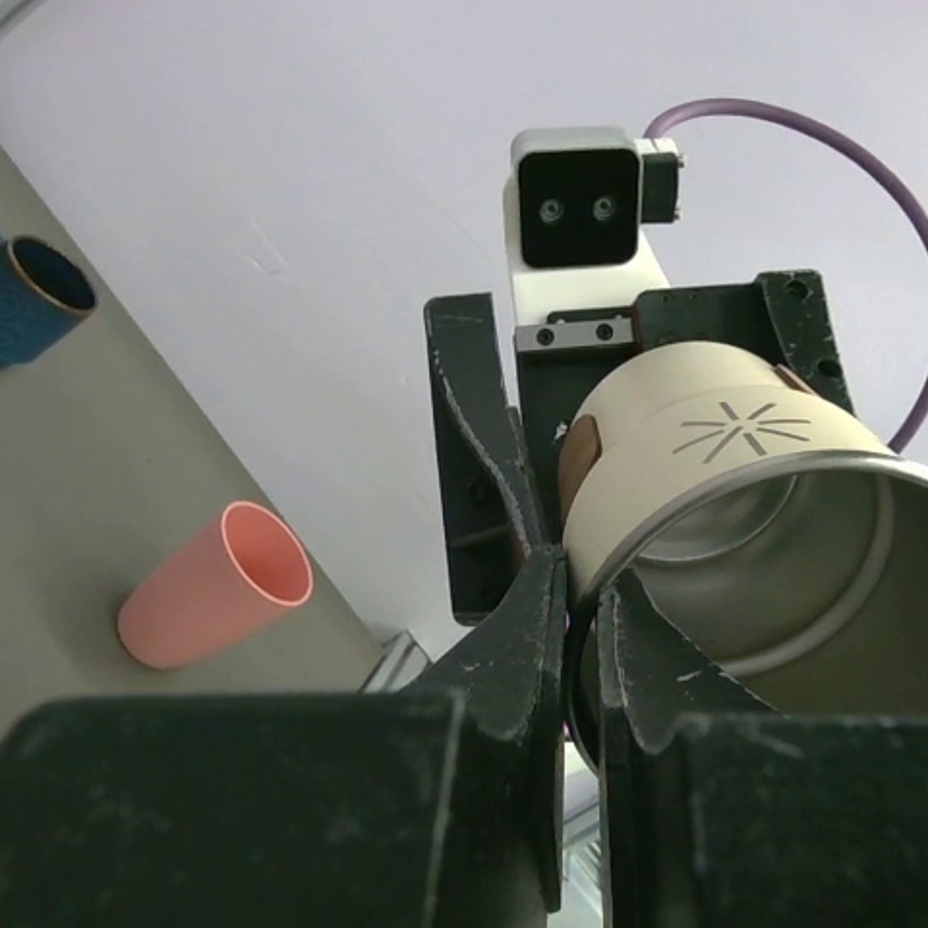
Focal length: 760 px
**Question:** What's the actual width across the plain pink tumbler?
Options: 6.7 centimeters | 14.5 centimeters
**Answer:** 6.7 centimeters

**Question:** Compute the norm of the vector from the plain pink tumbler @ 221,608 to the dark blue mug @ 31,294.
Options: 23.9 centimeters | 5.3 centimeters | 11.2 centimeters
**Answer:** 23.9 centimeters

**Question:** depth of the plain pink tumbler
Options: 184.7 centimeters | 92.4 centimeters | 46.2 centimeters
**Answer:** 46.2 centimeters

